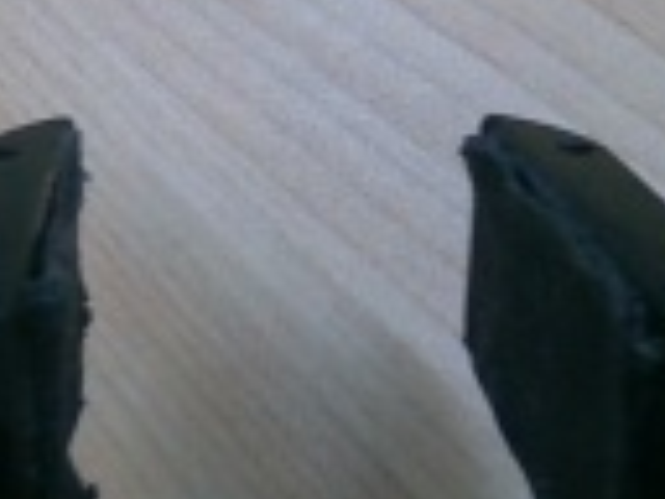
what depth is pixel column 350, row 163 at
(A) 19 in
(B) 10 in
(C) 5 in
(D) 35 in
(C)
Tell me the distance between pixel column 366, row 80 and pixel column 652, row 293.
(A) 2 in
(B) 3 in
(B)
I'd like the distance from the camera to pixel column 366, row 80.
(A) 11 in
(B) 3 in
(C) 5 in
(C)
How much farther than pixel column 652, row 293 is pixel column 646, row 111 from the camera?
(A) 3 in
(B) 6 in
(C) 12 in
(A)
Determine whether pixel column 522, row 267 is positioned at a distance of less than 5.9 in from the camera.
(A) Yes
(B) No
(A)
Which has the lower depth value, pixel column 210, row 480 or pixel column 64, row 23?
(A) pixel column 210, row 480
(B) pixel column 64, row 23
(A)
